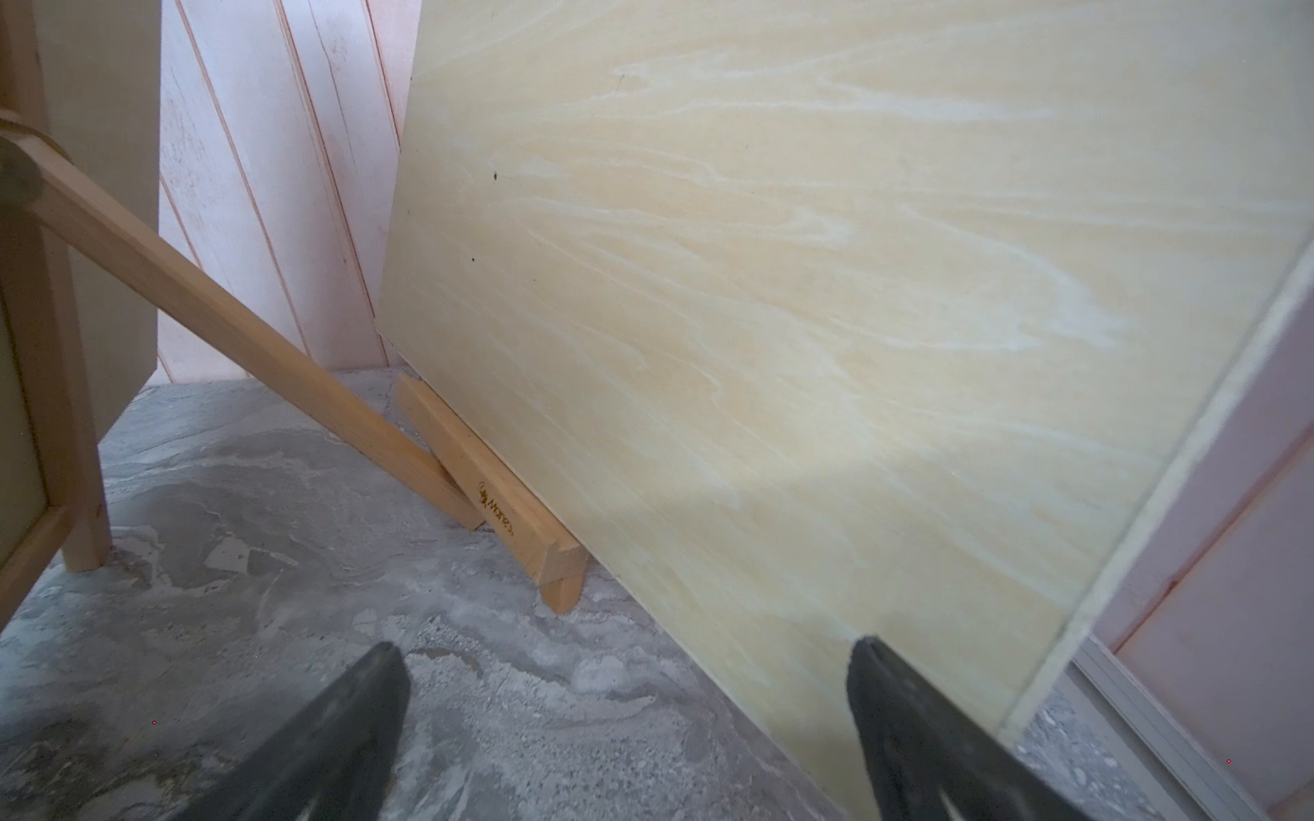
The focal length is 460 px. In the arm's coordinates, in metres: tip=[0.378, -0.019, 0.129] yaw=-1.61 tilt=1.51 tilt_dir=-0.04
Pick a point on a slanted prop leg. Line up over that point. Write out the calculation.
Slanted prop leg: at (249, 342)
Where the gripper would land: below the picture
Error right in the picture ~ -0.162 m
Error up in the picture ~ 0.124 m
Picture right, in the arm's axes = (cos(yaw), sin(yaw)) = (cos(-1.61), sin(-1.61)) = (-0.039, -0.999)
Picture up, in the arm's axes = (-sin(yaw), cos(yaw)) = (0.999, -0.039)
Move = error right * picture right + error up * picture up = -0.162 * (-0.039, -0.999) + 0.124 * (0.999, -0.039) = (0.130, 0.157) m
Goal = tip + move = (0.378, -0.019) + (0.130, 0.157) = (0.508, 0.138) m
Distance to move = sqrt(0.130**2 + 0.157**2) = 0.204 m
Lined up to begin with (within 0.02 m)? 0.204 >= 0.02, so no
